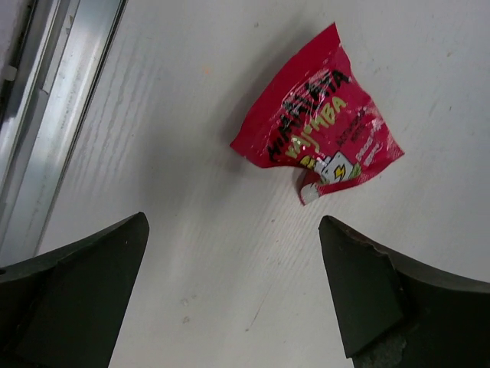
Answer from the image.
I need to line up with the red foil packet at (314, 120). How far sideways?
The off-center distance of the red foil packet at (314, 120) from the gripper centerline is 1.9 inches right.
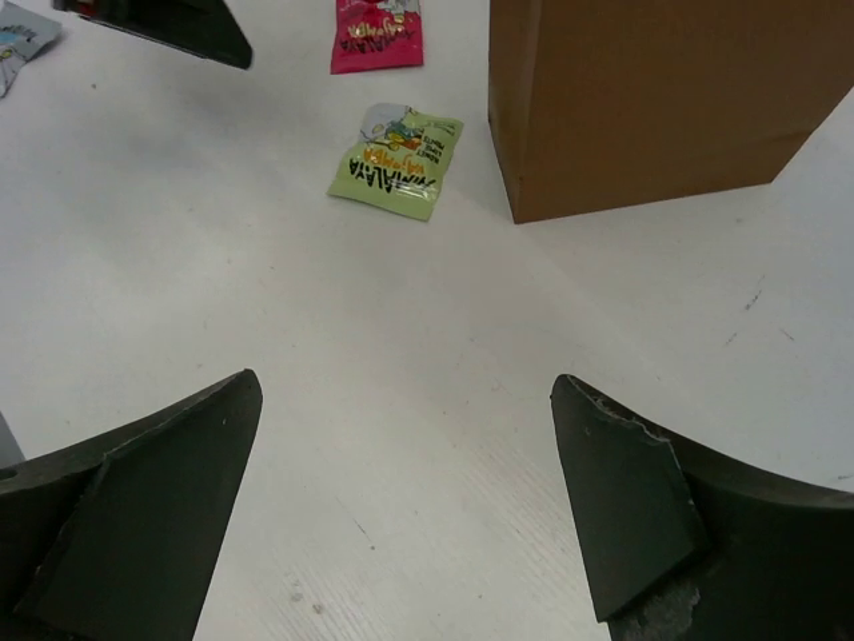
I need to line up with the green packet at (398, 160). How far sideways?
The off-center distance of the green packet at (398, 160) from the gripper centerline is 0.8 inches left.
